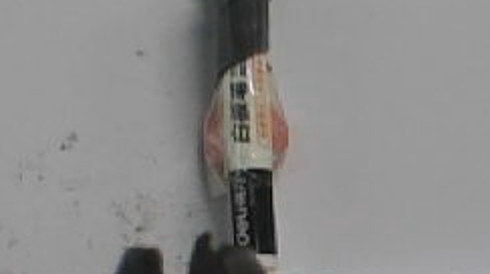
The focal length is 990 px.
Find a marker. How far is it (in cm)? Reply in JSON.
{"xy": [247, 135], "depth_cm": 32.9}
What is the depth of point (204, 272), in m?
0.11
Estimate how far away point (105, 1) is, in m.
0.37
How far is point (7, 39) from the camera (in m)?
0.36
